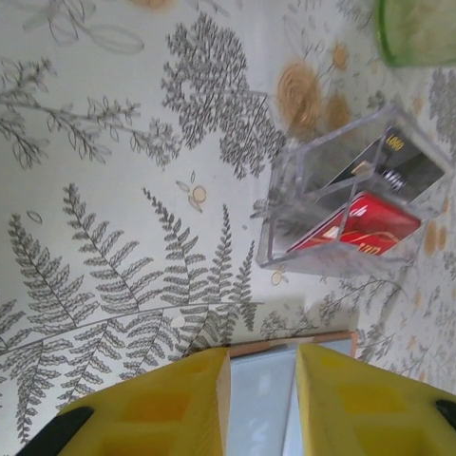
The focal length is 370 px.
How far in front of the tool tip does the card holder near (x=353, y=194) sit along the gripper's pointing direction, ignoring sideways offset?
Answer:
3.9 inches
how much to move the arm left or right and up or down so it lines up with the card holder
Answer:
1.8 inches right, 0.3 inches up
